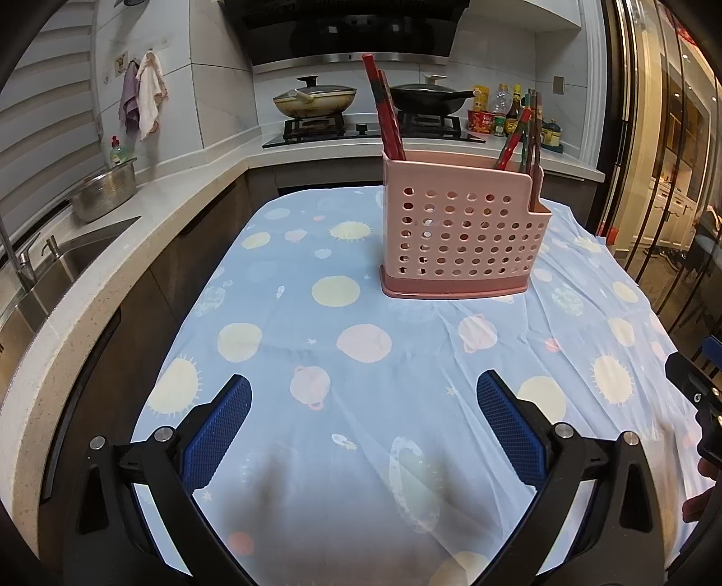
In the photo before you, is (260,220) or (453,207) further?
(260,220)

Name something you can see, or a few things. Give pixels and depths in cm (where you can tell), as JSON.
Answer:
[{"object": "planet-print tablecloth", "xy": [361, 442], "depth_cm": 18.1}, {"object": "pink perforated utensil holder", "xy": [460, 235], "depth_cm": 25.1}, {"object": "sink", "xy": [54, 266]}]

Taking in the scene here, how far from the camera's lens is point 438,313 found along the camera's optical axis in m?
0.279

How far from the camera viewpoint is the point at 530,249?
0.887 ft

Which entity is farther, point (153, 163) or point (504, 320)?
point (153, 163)

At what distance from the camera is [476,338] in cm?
25.1

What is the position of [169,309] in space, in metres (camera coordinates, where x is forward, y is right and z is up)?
(0.417, -0.348, -0.031)

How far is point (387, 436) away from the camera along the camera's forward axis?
0.604 feet

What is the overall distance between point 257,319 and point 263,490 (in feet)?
0.570

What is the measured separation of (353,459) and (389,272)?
18.7 centimetres

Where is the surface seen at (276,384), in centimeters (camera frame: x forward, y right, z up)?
(21.9, -7.2, -7.8)

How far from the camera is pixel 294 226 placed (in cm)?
43.1

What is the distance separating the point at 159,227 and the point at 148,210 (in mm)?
160

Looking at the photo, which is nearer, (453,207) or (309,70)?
(453,207)

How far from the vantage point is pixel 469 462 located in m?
0.163

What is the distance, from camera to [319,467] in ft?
0.546

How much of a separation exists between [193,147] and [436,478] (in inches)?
38.50

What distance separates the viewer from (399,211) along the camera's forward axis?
24.2cm
